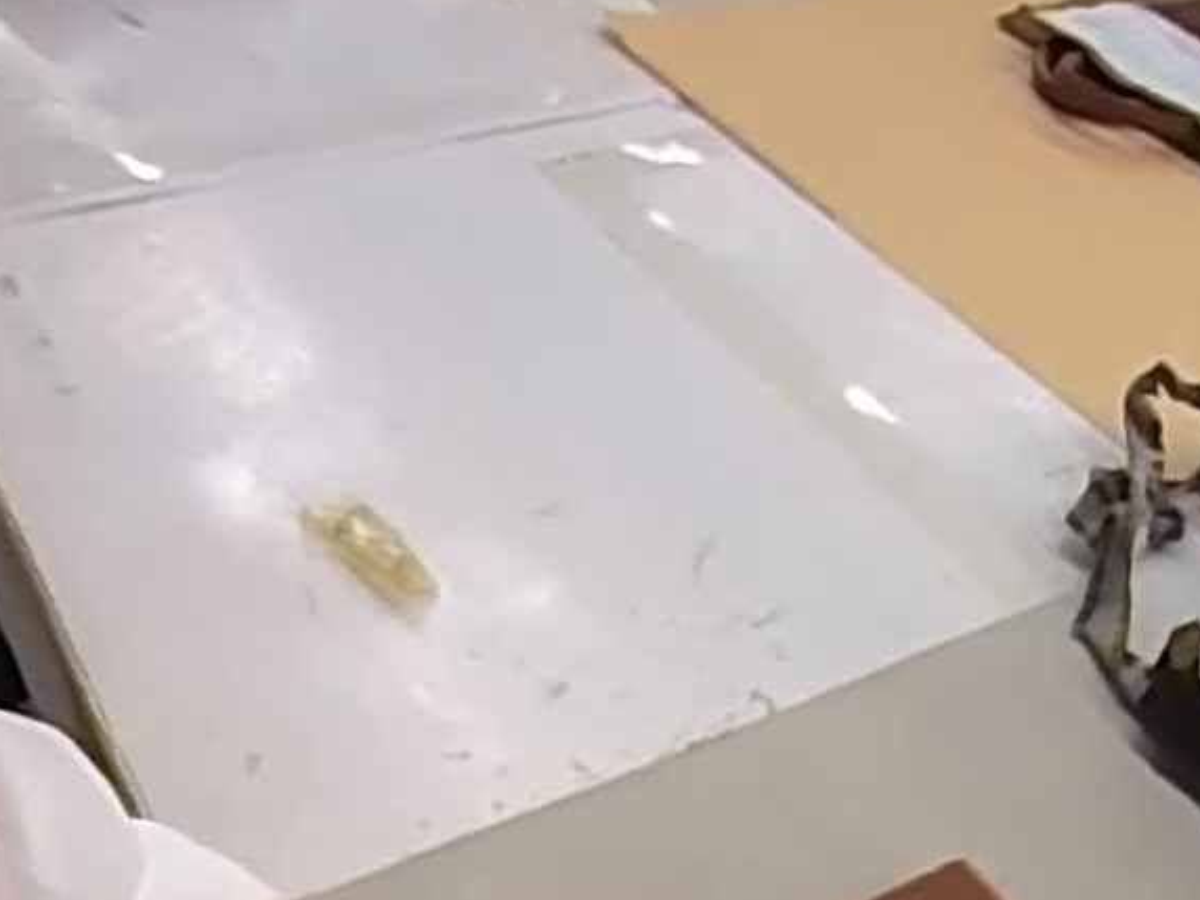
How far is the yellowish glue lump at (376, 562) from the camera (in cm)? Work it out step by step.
Edges: (315, 502), (429, 605)
Actual size ≈ 6.3 cm
Apparent size = √((429 − 315)² + (605 − 502)²) = 154 px
Focal length ≈ 1620 px
Depth = focal length × actual size / apparent size = 1620 × 6.3 / 154 = 66.3 cm
